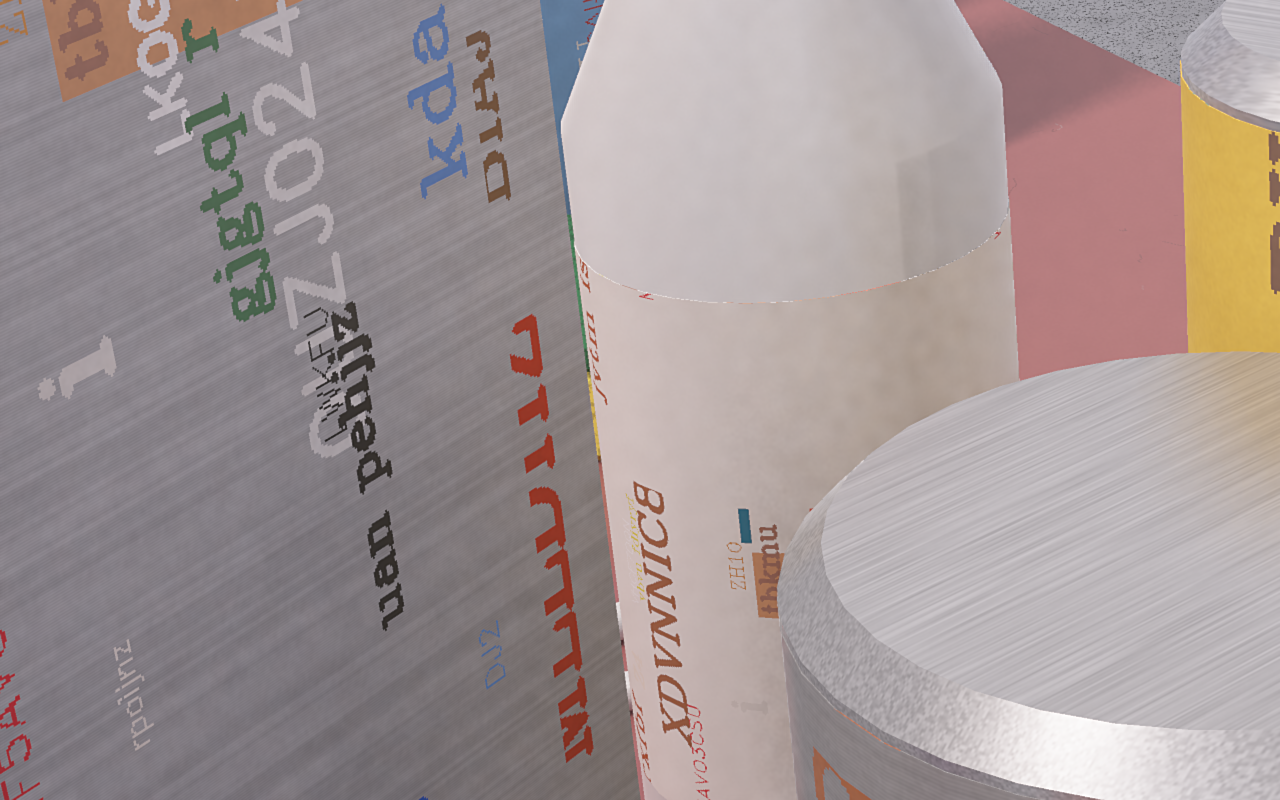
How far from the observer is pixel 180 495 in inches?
9.40

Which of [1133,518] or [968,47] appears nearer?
[1133,518]

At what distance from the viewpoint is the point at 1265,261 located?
26.5 centimetres

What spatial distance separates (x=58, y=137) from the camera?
0.726 ft

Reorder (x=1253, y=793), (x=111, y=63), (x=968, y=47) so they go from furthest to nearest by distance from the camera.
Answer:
1. (x=968, y=47)
2. (x=111, y=63)
3. (x=1253, y=793)

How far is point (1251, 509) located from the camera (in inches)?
9.18

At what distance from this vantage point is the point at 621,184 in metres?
0.34

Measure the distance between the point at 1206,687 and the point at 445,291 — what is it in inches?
3.37

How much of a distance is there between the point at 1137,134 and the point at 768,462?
311 mm

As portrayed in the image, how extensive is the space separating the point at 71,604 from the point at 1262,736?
0.315 feet

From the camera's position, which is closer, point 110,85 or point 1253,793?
point 1253,793

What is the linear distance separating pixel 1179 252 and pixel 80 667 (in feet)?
1.22

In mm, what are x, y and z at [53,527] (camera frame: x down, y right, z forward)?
(10, -47, 228)

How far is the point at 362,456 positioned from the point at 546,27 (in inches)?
12.27

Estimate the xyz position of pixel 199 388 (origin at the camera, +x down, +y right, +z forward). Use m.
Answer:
(-0.001, -0.037, 0.238)

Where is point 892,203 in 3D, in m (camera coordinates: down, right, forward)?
(-0.023, 0.030, 0.330)

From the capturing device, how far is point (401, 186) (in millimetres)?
254

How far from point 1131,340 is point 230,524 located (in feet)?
1.03

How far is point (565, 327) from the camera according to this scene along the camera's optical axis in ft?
0.91

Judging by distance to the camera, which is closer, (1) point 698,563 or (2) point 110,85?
(2) point 110,85

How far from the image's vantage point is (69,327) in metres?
0.23

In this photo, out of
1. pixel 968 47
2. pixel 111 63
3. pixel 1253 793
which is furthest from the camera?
pixel 968 47

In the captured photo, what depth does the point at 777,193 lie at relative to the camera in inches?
12.85
